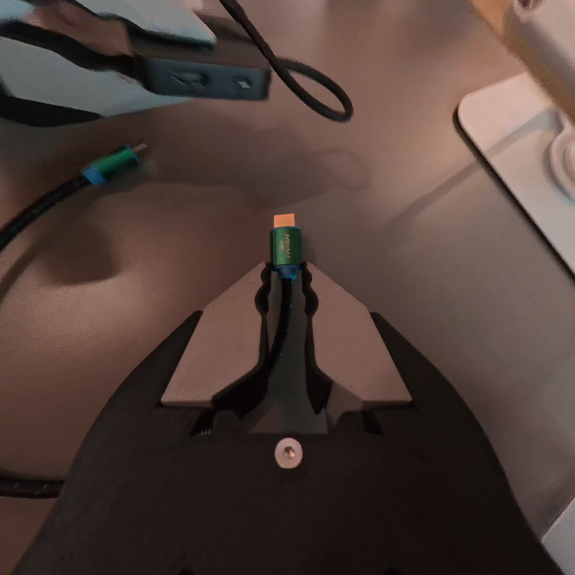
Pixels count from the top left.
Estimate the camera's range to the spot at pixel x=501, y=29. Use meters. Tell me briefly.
Maybe 0.137 m.
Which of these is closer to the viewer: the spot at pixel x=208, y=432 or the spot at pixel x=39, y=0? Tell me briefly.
The spot at pixel x=208, y=432, I think.
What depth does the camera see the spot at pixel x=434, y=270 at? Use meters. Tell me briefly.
Looks like 0.182 m.
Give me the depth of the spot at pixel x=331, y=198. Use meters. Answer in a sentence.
Its depth is about 0.186 m.
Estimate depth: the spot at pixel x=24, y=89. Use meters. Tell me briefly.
Depth: 0.121 m.
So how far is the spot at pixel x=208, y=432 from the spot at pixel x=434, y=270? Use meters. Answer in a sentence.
My estimate is 0.184 m.
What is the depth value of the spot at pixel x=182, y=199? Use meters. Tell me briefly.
Around 0.172 m.
